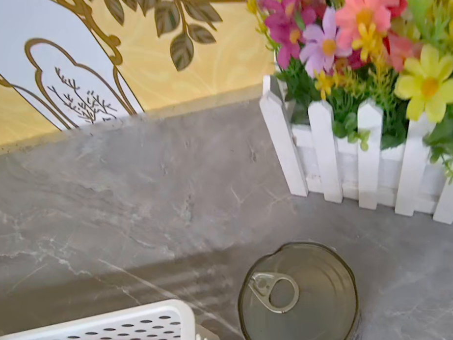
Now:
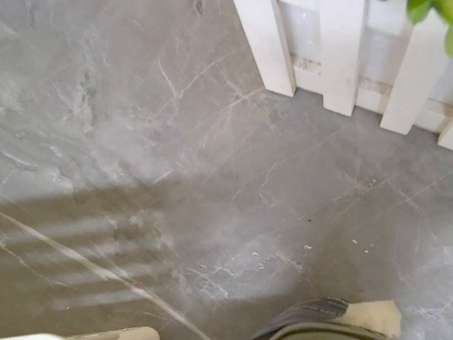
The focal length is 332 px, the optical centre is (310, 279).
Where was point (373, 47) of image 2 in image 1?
[346, 163]
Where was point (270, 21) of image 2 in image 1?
[292, 158]
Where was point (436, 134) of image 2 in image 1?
[392, 207]
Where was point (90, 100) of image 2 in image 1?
[190, 208]
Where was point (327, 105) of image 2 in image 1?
[326, 198]
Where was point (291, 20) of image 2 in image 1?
[303, 155]
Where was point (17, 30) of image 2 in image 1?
[154, 179]
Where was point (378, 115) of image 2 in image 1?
[356, 200]
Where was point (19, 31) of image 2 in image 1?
[155, 179]
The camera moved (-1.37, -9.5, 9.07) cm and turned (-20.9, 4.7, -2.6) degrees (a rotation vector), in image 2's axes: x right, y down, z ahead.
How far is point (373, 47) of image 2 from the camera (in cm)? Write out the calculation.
In image 1: (346, 163)
Lens distortion: small, but non-square pixels can throw off triangulation
Depth: about 14.5 cm
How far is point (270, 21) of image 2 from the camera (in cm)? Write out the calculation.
In image 1: (292, 158)
Lens distortion: small, but non-square pixels can throw off triangulation
Depth: about 14.7 cm
